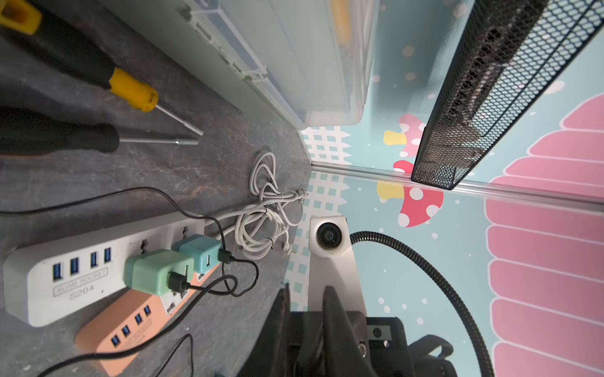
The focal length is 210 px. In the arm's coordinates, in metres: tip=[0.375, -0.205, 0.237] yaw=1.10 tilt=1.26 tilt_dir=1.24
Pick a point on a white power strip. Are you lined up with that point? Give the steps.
White power strip: at (61, 274)
Going straight down, the gripper lands at: (31, 223)
Gap right in the image: about -0.005 m (as if seen from straight overhead; perspective puts the point's pixel right of the landing spot)
Gap up in the image: about -0.033 m
Image right, in the arm's axes = (cos(yaw), sin(yaw)) = (cos(1.10), sin(1.10)) = (0.454, 0.891)
Image up, in the arm's axes = (-sin(yaw), cos(yaw)) = (-0.891, 0.454)
Move = gap right * image right + gap up * image up = -0.005 * (0.454, 0.891) + (-0.033) * (-0.891, 0.454) = (0.027, -0.019) m
New position = tip + move = (0.375, -0.205) + (0.027, -0.019) = (0.402, -0.224) m
Distance to move = sqrt(0.027^2 + (-0.019)^2) = 0.033 m
Lined up (within 0.02 m)? 0.033 >= 0.02, so no
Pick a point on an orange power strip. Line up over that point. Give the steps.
Orange power strip: at (131, 321)
Going straight down, the gripper lands at: (31, 223)
Gap right in the image: about 0.025 m
Gap up in the image: about -0.114 m
Image right, in the arm's axes = (cos(yaw), sin(yaw)) = (cos(1.10), sin(1.10)) = (0.454, 0.891)
Image up, in the arm's axes = (-sin(yaw), cos(yaw)) = (-0.891, 0.454)
Move = gap right * image right + gap up * image up = 0.025 * (0.454, 0.891) + (-0.114) * (-0.891, 0.454) = (0.113, -0.029) m
New position = tip + move = (0.375, -0.205) + (0.113, -0.029) = (0.488, -0.234) m
Distance to move = sqrt(0.113^2 + (-0.029)^2) = 0.117 m
Already lined up (within 0.02 m)? 0.117 >= 0.02, so no
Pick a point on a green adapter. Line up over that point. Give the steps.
Green adapter: at (148, 269)
Going straight down, the gripper lands at: (31, 223)
Gap right in the image: about 0.034 m
Gap up in the image: about -0.052 m
Image right, in the arm's axes = (cos(yaw), sin(yaw)) = (cos(1.10), sin(1.10)) = (0.454, 0.891)
Image up, in the arm's axes = (-sin(yaw), cos(yaw)) = (-0.891, 0.454)
Move = gap right * image right + gap up * image up = 0.034 * (0.454, 0.891) + (-0.052) * (-0.891, 0.454) = (0.062, 0.007) m
New position = tip + move = (0.375, -0.205) + (0.062, 0.007) = (0.437, -0.198) m
Distance to move = sqrt(0.062^2 + 0.007^2) = 0.062 m
Already lined up (within 0.02 m)? 0.062 >= 0.02, so no
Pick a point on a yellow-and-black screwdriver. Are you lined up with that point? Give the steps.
Yellow-and-black screwdriver: at (61, 41)
Going straight down, the gripper lands at: (31, 223)
Gap right in the image: about 0.035 m
Gap up in the image: about 0.118 m
Image right, in the arm's axes = (cos(yaw), sin(yaw)) = (cos(1.10), sin(1.10)) = (0.454, 0.891)
Image up, in the arm's axes = (-sin(yaw), cos(yaw)) = (-0.891, 0.454)
Move = gap right * image right + gap up * image up = 0.035 * (0.454, 0.891) + 0.118 * (-0.891, 0.454) = (-0.089, 0.085) m
New position = tip + move = (0.375, -0.205) + (-0.089, 0.085) = (0.286, -0.120) m
Distance to move = sqrt((-0.089)^2 + 0.085^2) = 0.123 m
Lined up (within 0.02 m)? 0.123 >= 0.02, so no
